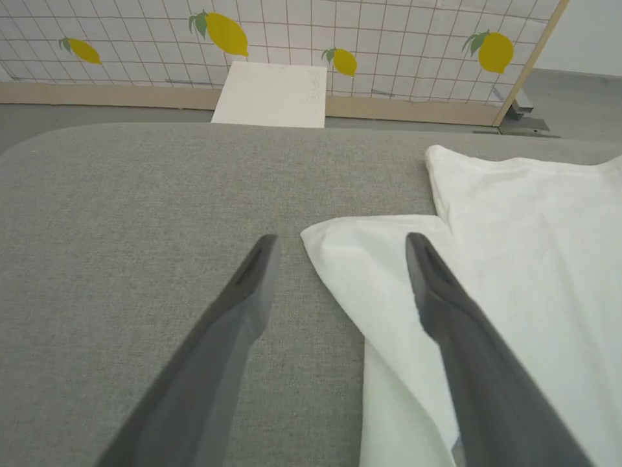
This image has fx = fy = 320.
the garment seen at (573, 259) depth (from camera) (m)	0.22
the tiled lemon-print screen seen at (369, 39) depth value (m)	0.66
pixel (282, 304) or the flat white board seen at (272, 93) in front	pixel (282, 304)
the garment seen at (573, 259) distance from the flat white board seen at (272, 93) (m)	0.62
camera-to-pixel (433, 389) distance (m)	0.17
